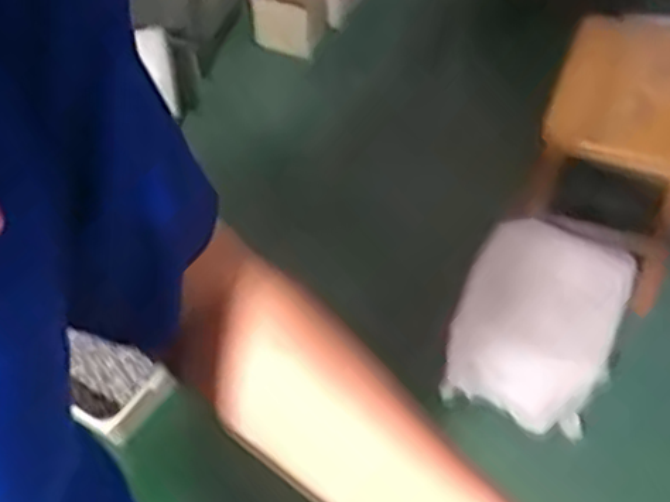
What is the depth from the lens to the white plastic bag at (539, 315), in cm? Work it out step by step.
Edges: (595, 240), (522, 429)
Physical span across the view ≈ 33.4 cm
Span in the image = √((595 - 522)² + (429 - 240)²) = 203 px
Focal length ≈ 890 px
Distance = focal length · physical span / span in the image = 890 · 33.4 / 203 = 146.4 cm
